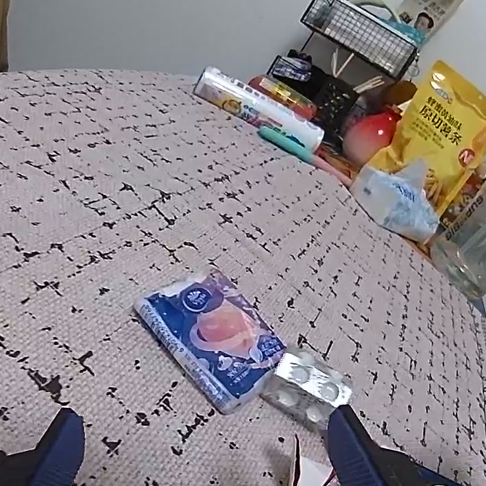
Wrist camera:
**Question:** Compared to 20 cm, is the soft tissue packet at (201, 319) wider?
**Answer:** no

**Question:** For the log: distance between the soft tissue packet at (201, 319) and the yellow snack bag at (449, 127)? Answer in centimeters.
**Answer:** ~68.6 cm

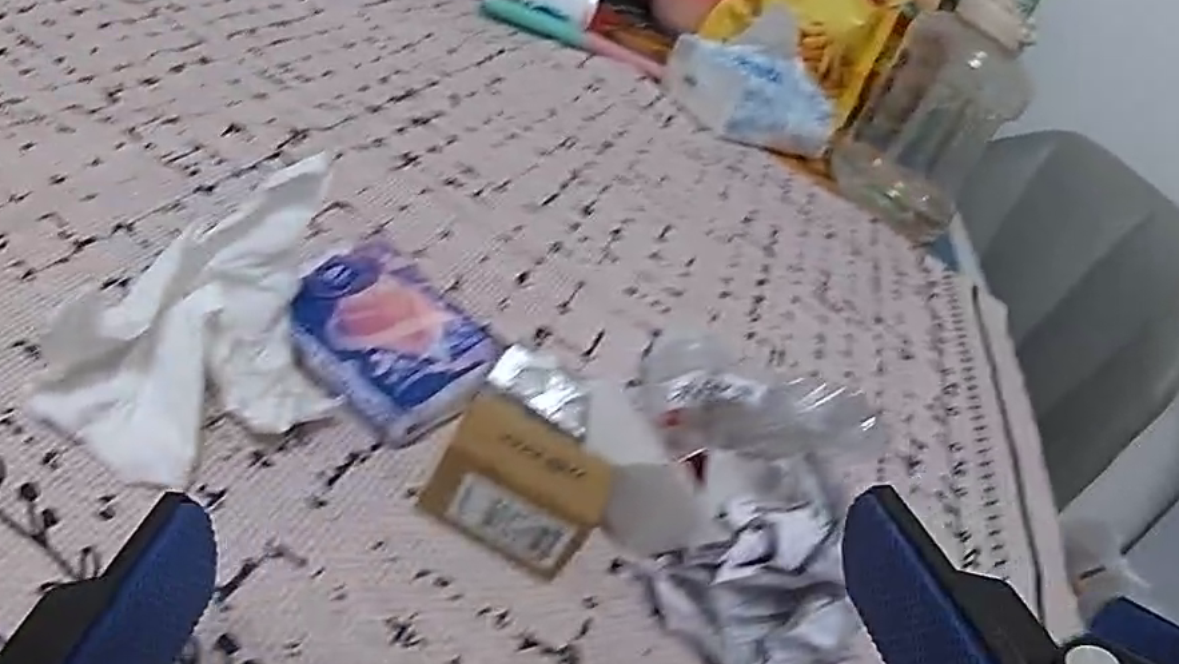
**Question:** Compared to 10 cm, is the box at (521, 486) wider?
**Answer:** no

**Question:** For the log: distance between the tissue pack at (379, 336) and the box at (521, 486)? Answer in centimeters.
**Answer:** ~7.0 cm

